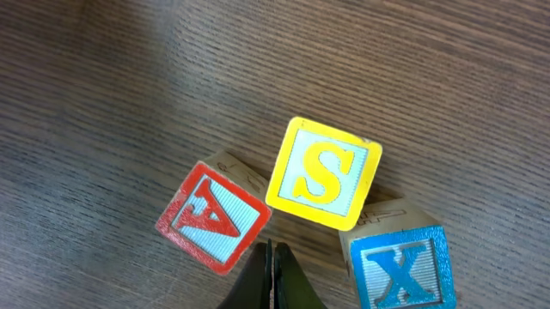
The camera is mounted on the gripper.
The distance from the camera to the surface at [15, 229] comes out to 13.1 centimetres.
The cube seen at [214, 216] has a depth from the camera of 9.1 centimetres.
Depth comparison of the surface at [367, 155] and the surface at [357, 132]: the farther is the surface at [357, 132].
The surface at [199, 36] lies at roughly 11.3 centimetres from the camera.
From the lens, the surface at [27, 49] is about 12.0 centimetres away.
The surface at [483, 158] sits 11.0 centimetres from the camera.
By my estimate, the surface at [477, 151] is 11.0 centimetres from the camera.
